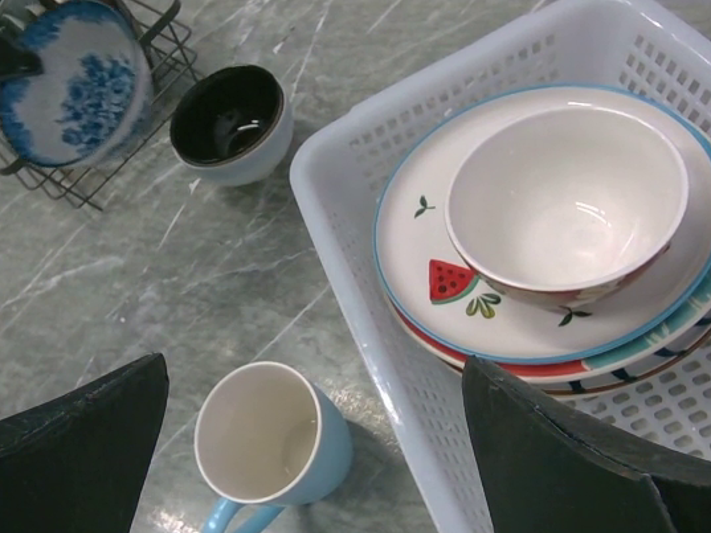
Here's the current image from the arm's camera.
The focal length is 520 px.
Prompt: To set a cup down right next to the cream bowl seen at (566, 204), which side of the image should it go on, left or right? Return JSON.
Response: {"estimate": "right"}

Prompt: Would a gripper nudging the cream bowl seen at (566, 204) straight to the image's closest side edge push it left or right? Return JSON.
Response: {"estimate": "right"}

